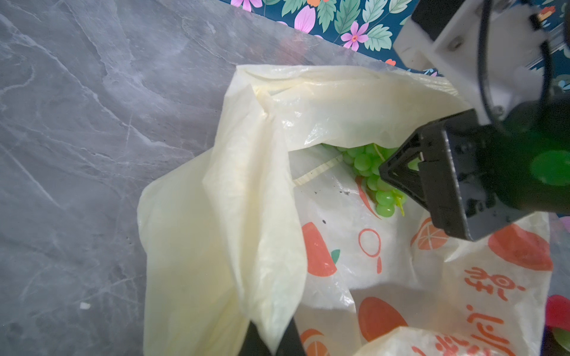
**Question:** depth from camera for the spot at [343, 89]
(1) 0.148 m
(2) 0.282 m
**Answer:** (1)

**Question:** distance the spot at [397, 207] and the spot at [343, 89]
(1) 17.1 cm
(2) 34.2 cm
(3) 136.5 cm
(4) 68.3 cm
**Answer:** (1)

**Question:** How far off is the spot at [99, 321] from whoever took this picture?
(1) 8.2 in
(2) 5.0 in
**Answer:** (2)

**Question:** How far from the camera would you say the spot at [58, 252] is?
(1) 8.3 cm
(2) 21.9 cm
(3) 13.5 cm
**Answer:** (3)

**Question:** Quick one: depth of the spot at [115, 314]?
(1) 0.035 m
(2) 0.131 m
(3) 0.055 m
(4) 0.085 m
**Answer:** (2)

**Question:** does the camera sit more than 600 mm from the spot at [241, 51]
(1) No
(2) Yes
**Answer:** (1)

